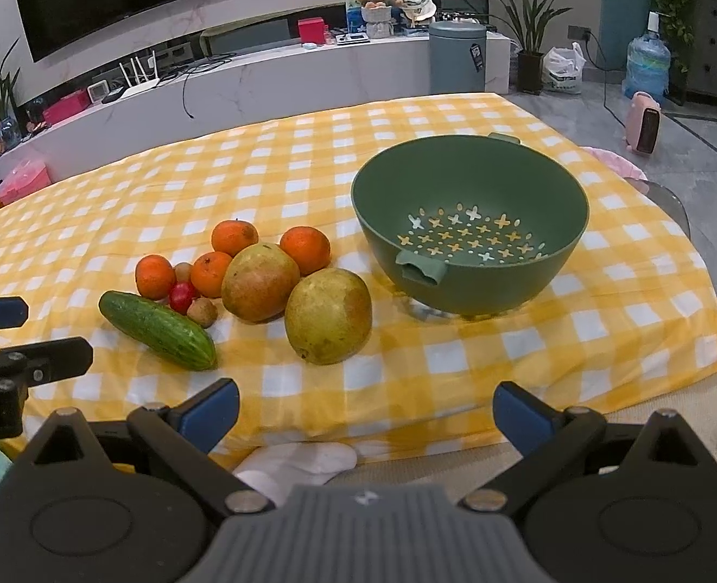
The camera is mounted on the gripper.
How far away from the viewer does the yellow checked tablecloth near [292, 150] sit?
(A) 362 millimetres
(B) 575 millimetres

B

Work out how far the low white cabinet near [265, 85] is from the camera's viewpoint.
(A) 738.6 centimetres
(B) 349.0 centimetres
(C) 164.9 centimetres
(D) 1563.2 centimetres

C

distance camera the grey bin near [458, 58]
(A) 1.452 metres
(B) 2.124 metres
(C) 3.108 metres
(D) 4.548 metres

A

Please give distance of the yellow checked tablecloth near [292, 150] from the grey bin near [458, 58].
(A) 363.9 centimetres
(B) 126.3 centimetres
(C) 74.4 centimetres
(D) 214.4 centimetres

B

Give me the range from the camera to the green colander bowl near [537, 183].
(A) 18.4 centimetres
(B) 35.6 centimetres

B

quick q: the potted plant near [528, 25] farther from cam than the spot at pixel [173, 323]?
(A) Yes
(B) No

A

